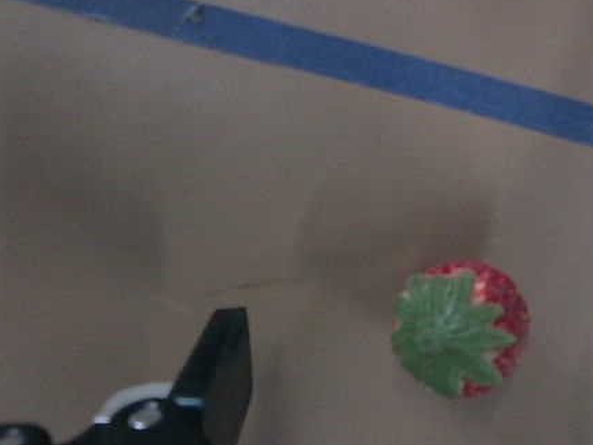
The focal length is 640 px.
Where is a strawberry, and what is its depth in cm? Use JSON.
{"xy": [460, 338], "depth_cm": 14.2}
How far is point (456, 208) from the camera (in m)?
0.16
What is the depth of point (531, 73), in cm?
15.6
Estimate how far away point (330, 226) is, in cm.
16.4
